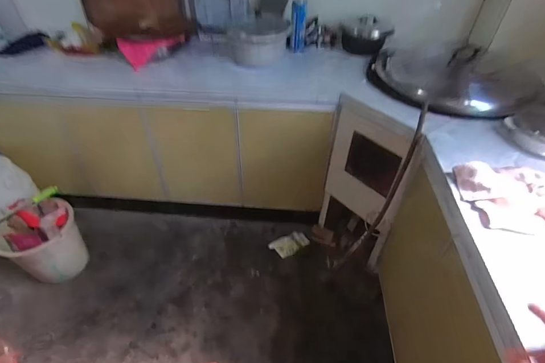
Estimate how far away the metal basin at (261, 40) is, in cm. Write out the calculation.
Endpoints: (226, 35), (288, 35)
True span ≈ 24.6 cm
Span in pixels = 288 − 226 = 62 px
Focal length ≈ 320 px
Depth = focal length × true span ÷ span in pixels = 320 × 24.6 ÷ 62 = 127.0 cm
